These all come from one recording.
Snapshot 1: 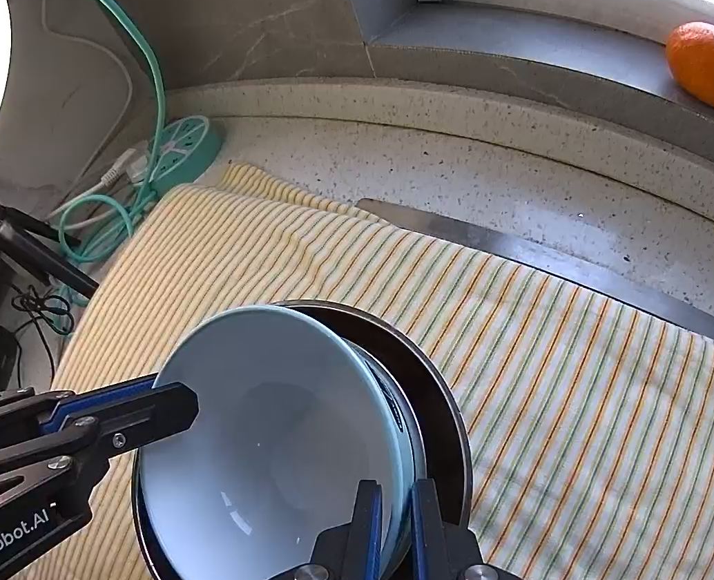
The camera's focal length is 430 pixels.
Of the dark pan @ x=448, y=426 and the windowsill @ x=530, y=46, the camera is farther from the windowsill.
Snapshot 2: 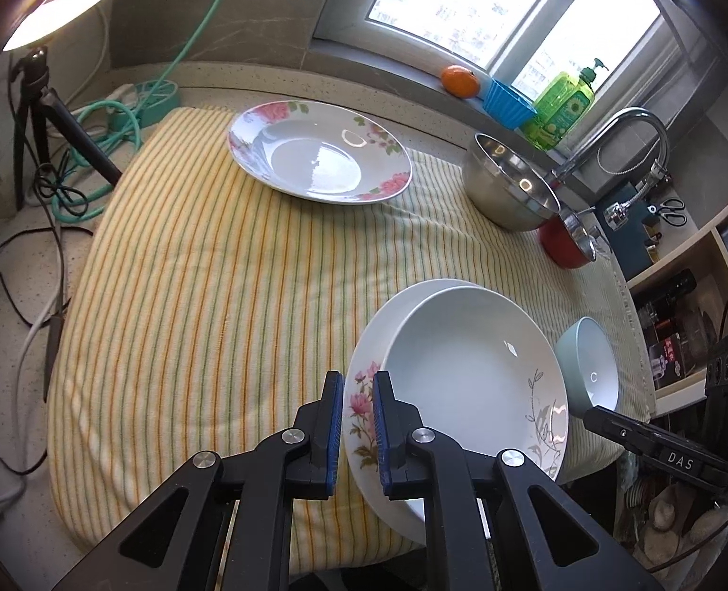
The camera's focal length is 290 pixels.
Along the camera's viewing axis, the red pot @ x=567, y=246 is 33.1 cm out.
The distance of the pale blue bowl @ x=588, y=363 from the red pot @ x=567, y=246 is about 16.8 cm.
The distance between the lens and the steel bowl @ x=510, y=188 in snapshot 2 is 26.9 cm.
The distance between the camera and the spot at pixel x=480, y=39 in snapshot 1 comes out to 30.3 cm.
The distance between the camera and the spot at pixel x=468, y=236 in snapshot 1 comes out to 29.8 cm.
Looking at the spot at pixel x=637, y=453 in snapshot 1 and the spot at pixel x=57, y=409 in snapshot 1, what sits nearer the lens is the spot at pixel x=57, y=409 in snapshot 1.
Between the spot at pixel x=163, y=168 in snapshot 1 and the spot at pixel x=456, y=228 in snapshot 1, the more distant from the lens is the spot at pixel x=163, y=168 in snapshot 1.
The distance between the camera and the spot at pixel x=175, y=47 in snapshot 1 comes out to 43.4 cm.
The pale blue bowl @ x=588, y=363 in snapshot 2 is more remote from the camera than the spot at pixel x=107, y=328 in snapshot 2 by 11.8 cm.
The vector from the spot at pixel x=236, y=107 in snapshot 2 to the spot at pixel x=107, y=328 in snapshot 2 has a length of 35.4 cm.
